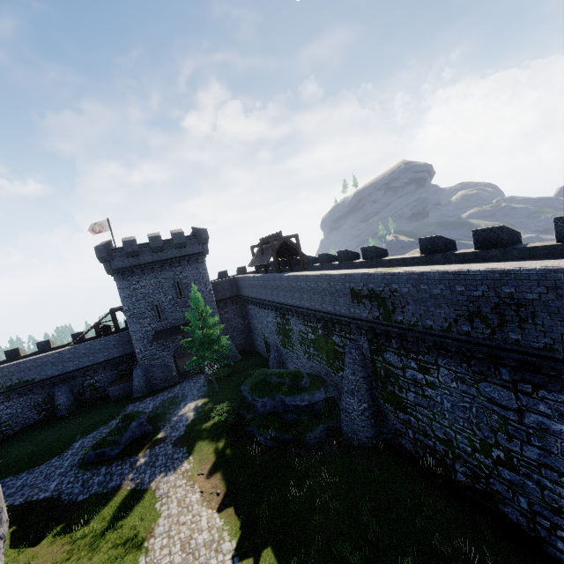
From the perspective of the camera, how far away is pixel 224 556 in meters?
12.0

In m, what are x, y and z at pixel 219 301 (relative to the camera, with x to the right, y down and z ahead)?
(-8.34, 2.66, 37.84)

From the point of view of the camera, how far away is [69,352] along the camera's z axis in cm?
3169

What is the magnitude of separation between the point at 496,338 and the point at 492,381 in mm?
2086

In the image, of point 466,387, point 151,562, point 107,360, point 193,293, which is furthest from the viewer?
point 107,360

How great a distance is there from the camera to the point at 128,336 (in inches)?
1340

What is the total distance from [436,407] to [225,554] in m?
11.2

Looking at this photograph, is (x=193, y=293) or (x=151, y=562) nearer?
(x=151, y=562)

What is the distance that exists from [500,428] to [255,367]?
24.7m

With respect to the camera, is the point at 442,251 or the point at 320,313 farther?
the point at 320,313

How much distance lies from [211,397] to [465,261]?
23879mm

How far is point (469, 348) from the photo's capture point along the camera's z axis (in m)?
10.3

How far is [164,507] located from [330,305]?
47.8 feet

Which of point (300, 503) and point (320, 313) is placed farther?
point (320, 313)

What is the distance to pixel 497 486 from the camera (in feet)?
36.3

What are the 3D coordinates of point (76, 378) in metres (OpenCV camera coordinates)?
(-23.58, 11.06, 32.31)

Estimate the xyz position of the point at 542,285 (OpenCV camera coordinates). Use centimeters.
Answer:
(721, 11, 780)

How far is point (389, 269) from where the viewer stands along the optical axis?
44.5 ft

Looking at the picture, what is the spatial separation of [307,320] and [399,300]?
1083cm

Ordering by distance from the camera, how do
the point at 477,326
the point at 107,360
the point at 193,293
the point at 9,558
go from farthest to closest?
the point at 107,360
the point at 193,293
the point at 9,558
the point at 477,326

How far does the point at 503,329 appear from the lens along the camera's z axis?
8984mm

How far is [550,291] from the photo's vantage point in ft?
25.2

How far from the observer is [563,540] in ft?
30.7
